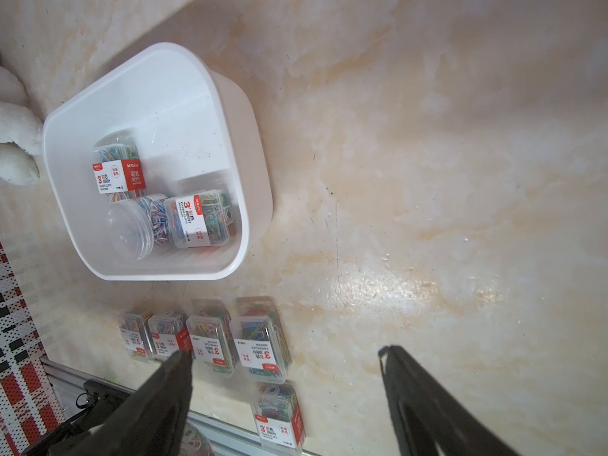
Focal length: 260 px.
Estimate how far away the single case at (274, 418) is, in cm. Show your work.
True span ~ 5.4 cm
Endpoints: (255, 423), (300, 413)
Span in the image = sqrt((300 - 255)**2 + (423 - 413)**2) = 46 px
Depth = focal length * true span / span in the image = 260 * 5.4 / 46 = 30.5 cm
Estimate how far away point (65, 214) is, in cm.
28.8
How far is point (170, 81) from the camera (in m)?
0.218
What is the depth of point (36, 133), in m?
0.359
